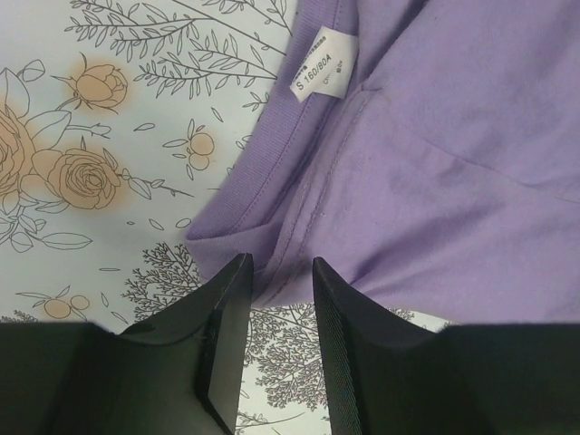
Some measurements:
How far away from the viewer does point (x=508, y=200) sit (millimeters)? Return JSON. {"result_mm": 168}
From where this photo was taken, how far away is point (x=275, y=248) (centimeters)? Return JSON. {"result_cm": 15.6}
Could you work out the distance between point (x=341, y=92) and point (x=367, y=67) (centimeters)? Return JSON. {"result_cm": 1.4}
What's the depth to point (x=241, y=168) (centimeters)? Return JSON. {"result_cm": 15.7}
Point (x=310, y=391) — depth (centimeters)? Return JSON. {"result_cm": 21.1}
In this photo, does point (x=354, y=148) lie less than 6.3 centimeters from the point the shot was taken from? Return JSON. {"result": false}
